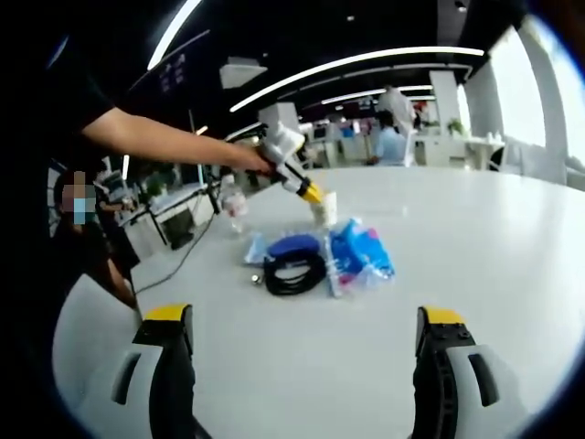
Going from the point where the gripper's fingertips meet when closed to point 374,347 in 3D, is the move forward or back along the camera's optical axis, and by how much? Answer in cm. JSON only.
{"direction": "forward", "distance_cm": 5.1}

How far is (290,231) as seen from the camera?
477 millimetres

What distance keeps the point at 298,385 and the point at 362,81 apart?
6089mm

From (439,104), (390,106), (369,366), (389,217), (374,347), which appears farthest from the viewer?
(439,104)

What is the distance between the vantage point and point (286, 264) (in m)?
0.367

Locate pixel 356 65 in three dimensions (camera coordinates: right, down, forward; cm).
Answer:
(135.9, -392.8, 350.6)

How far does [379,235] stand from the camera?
393 mm

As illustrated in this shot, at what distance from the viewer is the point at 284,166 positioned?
40.1cm

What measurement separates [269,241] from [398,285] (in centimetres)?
30.4

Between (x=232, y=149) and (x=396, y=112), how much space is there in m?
2.494

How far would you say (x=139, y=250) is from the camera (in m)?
1.398

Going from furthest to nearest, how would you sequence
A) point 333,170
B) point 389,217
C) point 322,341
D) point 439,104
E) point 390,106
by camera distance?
point 439,104 > point 390,106 > point 333,170 > point 389,217 > point 322,341

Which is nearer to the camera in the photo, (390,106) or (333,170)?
(333,170)

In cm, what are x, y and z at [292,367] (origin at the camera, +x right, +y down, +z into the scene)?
(-1.1, 16.9, 18.0)

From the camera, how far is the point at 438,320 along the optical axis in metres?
0.072

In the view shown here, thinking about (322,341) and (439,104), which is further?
(439,104)

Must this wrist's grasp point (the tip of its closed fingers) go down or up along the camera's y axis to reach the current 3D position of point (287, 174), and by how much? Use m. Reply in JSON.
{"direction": "up", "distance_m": 0.158}

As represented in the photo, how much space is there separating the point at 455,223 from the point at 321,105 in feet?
11.895

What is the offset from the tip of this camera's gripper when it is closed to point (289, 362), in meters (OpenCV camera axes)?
(-0.026, 0.111, 0.058)

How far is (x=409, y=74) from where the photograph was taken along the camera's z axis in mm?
3484

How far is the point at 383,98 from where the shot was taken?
2028 mm

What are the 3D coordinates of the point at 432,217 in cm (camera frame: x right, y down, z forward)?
(32.3, -1.3, 39.8)

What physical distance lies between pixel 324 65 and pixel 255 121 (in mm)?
2785

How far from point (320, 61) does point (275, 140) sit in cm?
426.2

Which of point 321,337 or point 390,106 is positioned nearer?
point 321,337

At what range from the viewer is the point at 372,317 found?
220 millimetres

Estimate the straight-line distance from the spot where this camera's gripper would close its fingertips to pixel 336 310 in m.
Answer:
0.143
